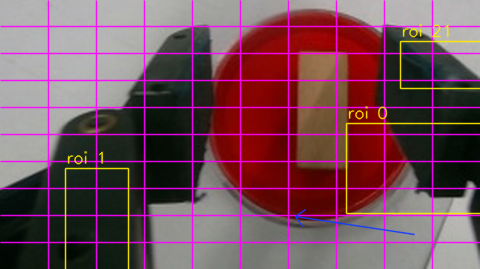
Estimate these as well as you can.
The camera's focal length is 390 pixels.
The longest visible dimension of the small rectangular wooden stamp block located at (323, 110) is 3 centimetres.
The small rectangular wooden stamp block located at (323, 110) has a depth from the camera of 12 centimetres.
